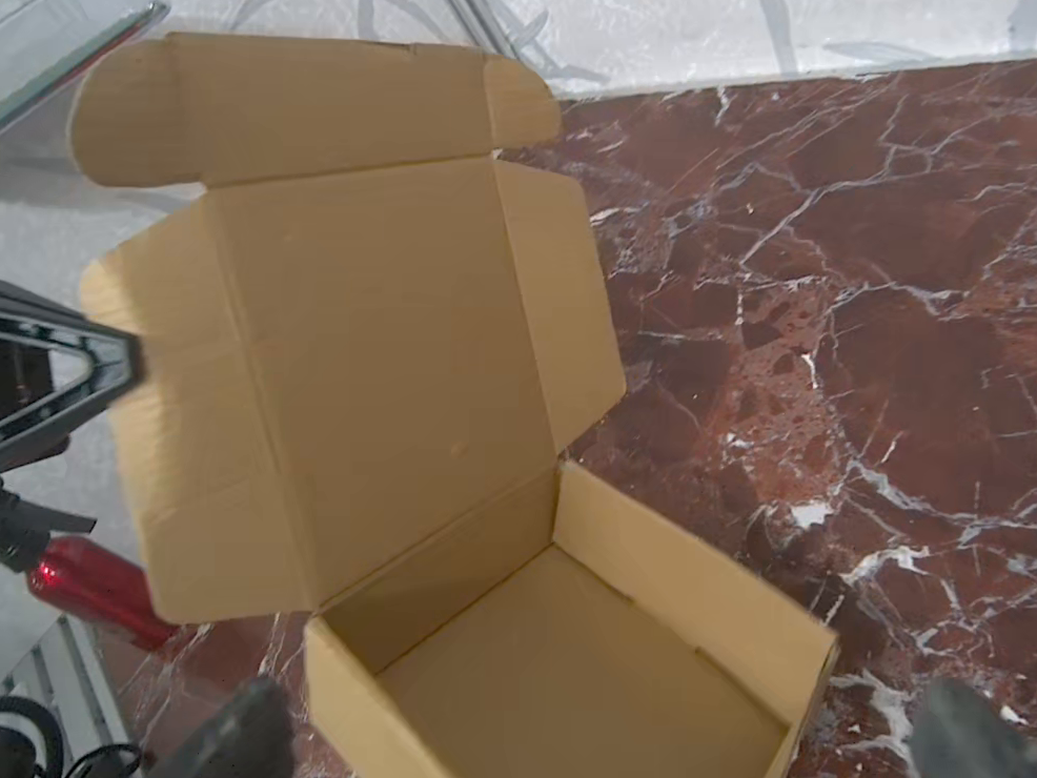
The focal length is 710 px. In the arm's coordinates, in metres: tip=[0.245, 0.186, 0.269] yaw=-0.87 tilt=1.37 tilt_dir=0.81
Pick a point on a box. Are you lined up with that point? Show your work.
Box: pixel (391, 528)
Going straight down, the gripper lands: below the picture
Error right in the picture: about -0.137 m
Error up in the picture: about 0.125 m
Picture right, in the arm's axes = (cos(yaw), sin(yaw)) = (cos(-0.87), sin(-0.87)) = (0.645, -0.764)
Picture up, in the arm's axes = (-sin(yaw), cos(yaw)) = (0.764, 0.645)
Move = error right * picture right + error up * picture up = -0.137 * (0.645, -0.764) + 0.125 * (0.764, 0.645) = (0.007, 0.185) m
Target = tip + move = (0.245, 0.186) + (0.007, 0.185) = (0.252, 0.371) m
Length of the move = sqrt(0.007^2 + 0.185^2) = 0.185 m
Lined up (within 0.02 m)? 0.185 >= 0.02, so no
